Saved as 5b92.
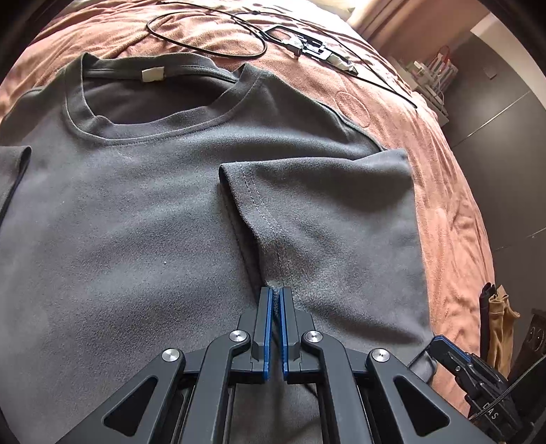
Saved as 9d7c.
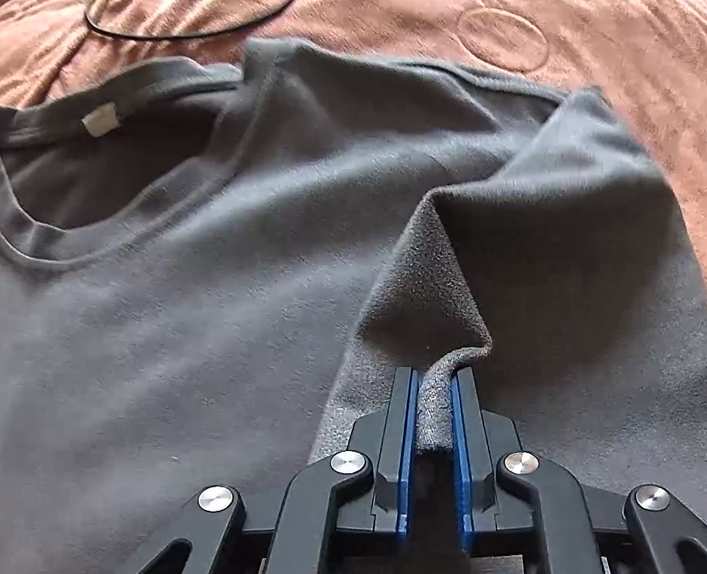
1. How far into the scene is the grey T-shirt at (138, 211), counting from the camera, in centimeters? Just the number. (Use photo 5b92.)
11.0
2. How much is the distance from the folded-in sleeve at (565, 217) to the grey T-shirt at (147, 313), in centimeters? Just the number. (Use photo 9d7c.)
15.8
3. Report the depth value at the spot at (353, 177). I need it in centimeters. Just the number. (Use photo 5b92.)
16.7
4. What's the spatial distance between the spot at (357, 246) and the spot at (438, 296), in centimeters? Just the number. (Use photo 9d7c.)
4.6
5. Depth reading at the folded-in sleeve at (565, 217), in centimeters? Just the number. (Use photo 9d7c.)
13.5
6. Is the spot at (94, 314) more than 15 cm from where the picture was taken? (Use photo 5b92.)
No.
